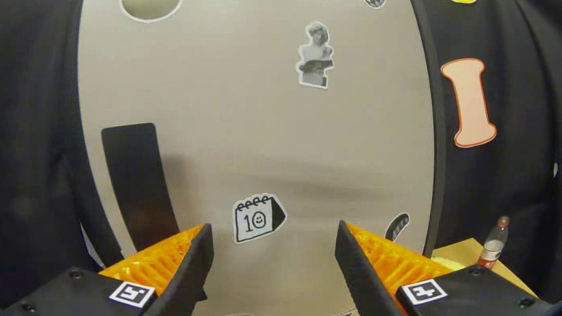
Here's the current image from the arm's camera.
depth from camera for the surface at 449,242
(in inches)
29 in.
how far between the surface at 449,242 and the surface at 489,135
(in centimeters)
43 cm.
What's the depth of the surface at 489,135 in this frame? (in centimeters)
61 cm.
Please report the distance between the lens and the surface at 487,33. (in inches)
21 in.
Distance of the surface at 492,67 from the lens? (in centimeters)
55 cm.
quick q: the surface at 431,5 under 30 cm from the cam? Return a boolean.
False
